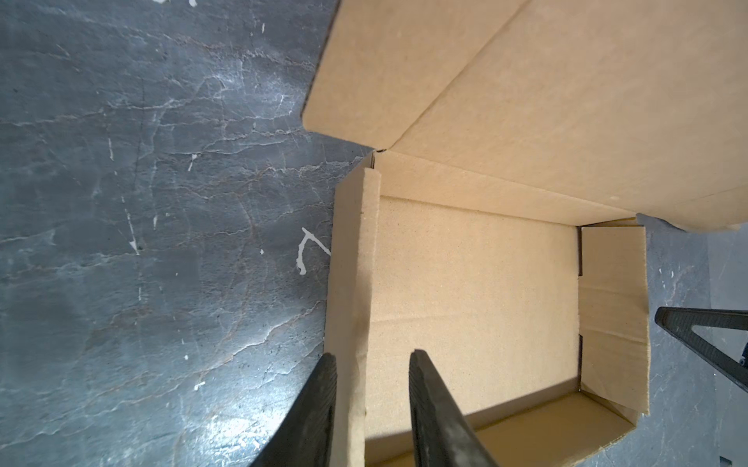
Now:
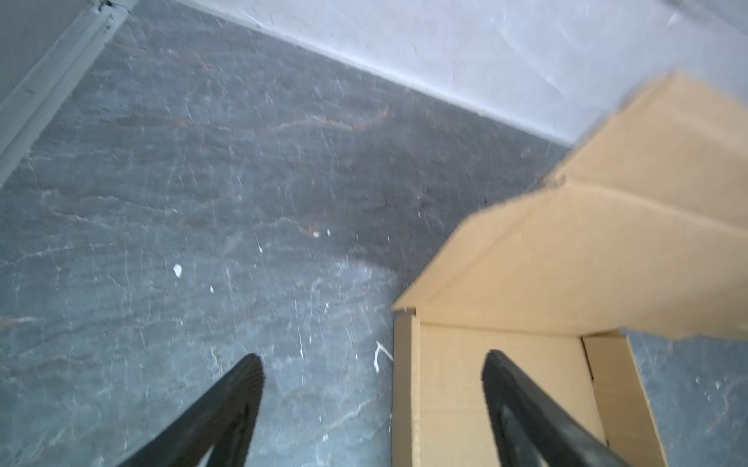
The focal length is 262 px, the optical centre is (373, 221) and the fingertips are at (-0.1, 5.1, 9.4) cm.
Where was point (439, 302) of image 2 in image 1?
[411, 149]
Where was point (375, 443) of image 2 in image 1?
[297, 378]
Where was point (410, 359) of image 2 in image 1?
[356, 249]
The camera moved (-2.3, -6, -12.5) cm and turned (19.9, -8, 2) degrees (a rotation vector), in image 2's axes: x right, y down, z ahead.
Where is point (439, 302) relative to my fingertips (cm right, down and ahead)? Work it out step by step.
Match in image 1: (411, 149)
Lens distortion: small, but non-square pixels can throw off triangulation
Depth by eye ≈ 24.1 cm
Right of the camera ≈ 6.1 cm
Down from the camera ≈ 7.0 cm
Offset = (right, down, depth) - fingertips = (6.1, 7.0, 24.1) - (-0.1, 5.1, 9.4) = (6.2, 1.9, 14.7) cm
Is that point where the fingertips would close? no
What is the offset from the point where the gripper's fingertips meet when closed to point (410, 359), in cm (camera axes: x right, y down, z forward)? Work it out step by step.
Match in image 1: (356, 249)
Lens distortion: small
Corrected for the turn = (356, 249) rotated by (-19.9, 8, -2) degrees = (396, 349)
Shift in x = 396 - 410 = -14 px
Pixels from centre = 396 - 373 = 23 px
Depth = (focal length × move right - pixels from centre × move ahead) / shift = (262 × (-2.3) - 23 × (-12.5)) / (-14) = (-602.6 - (-287.5)) / (-14) = -315.1 / (-14) = 22.5 cm
Right of the camera ≈ 3.1 cm
Down from the camera ≈ 11.1 cm
Offset = (right, down, depth) - fingertips = (3.1, 11.1, 22.5) - (-0.1, 5.1, 9.4) = (3.2, 6.0, 13.1) cm
Is that point where the fingertips would close? no
